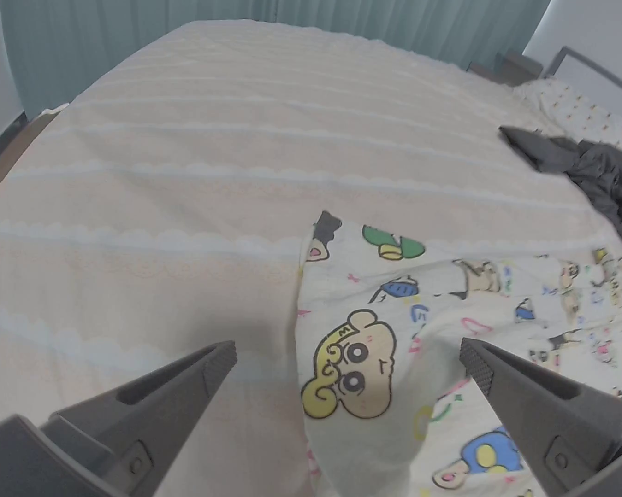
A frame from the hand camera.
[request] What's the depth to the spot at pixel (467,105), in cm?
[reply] 44.6
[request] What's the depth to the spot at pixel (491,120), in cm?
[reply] 42.3
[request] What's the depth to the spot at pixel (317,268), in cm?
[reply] 14.5
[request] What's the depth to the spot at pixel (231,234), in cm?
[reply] 16.9
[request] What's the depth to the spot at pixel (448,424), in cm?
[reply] 9.4
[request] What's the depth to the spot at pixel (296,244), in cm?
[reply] 17.0
